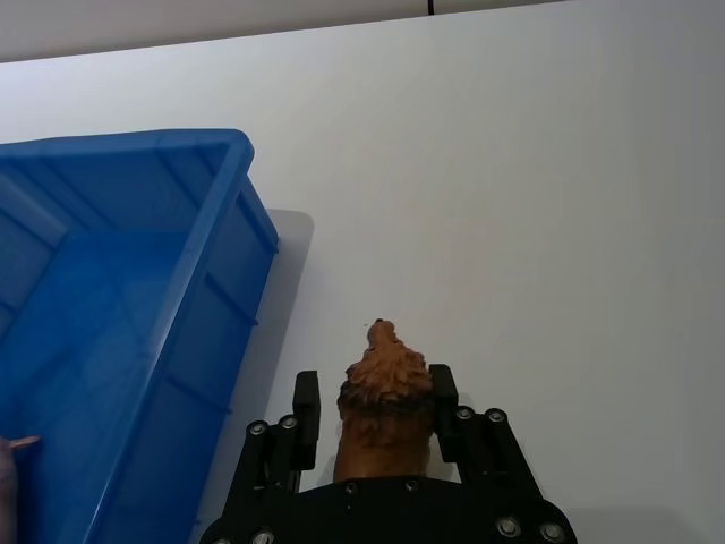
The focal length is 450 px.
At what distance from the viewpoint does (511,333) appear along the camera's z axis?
0.21 metres

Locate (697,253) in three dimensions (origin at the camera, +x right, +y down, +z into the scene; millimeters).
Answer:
(162, -9, 213)

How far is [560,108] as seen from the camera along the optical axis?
0.28m

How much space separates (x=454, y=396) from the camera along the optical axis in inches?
5.90

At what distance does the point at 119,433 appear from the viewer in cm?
14.7

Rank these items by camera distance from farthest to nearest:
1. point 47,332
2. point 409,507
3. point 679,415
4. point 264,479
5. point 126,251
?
point 126,251 → point 47,332 → point 679,415 → point 264,479 → point 409,507

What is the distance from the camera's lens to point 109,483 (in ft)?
0.46

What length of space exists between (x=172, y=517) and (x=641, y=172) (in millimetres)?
284

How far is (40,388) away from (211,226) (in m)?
0.15

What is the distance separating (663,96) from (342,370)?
25.5 centimetres

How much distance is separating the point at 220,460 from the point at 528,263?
0.18 metres

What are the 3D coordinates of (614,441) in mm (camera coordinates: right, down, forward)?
(102, 68, 178)

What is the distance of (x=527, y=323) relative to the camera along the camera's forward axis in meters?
0.21

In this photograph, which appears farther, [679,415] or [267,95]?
[267,95]

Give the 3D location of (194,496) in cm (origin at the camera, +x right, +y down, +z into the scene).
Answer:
(-7.2, 9.6, 19.0)

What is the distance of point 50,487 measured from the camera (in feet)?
0.69

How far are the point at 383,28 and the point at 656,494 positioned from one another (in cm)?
36.6

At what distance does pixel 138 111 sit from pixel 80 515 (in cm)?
34.3

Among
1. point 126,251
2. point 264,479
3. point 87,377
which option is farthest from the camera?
point 126,251

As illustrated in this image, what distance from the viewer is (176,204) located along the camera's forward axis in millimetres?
263

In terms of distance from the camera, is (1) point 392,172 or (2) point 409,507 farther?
(1) point 392,172

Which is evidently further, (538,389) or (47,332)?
(47,332)

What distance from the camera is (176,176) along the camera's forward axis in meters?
0.24
